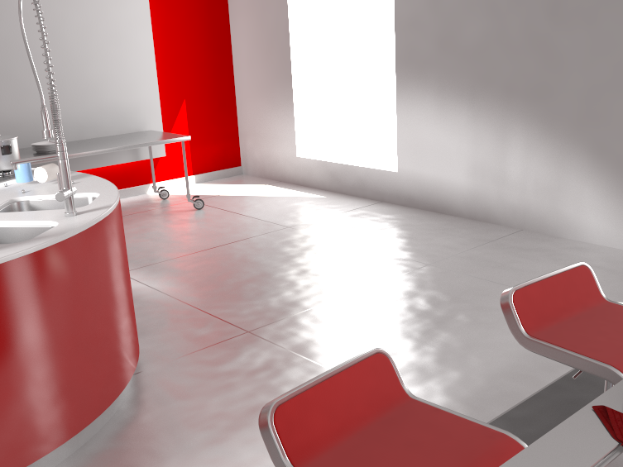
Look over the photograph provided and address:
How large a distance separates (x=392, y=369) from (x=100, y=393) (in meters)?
1.71

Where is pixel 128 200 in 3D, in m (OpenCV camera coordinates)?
(-1.81, -0.33, 7.32)

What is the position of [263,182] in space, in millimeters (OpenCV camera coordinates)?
(-510, -546, 7839)

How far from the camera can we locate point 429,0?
229 inches

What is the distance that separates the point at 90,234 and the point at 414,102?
3832mm

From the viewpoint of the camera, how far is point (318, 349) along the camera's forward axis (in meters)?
3.74

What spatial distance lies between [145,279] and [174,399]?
69.3 inches

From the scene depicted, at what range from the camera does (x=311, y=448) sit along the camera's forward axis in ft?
4.95

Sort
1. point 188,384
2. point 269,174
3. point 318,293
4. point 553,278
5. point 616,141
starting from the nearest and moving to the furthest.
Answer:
point 553,278, point 188,384, point 318,293, point 616,141, point 269,174

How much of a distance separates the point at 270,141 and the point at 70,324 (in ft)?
17.0

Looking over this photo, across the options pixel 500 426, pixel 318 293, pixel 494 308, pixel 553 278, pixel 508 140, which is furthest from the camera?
pixel 508 140

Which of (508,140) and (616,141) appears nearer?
(616,141)

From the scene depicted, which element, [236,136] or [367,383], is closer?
[367,383]

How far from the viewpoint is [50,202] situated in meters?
3.48

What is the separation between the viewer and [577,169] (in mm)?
5142

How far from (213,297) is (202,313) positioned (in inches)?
10.0

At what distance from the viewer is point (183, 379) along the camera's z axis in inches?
138

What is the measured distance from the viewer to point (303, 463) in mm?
1476

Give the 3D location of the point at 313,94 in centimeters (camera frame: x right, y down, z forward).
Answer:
(2, -142, 752)

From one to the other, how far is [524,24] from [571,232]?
154 centimetres

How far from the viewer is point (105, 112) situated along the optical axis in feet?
22.5

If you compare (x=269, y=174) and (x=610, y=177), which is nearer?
(x=610, y=177)

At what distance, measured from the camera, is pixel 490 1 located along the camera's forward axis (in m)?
5.39
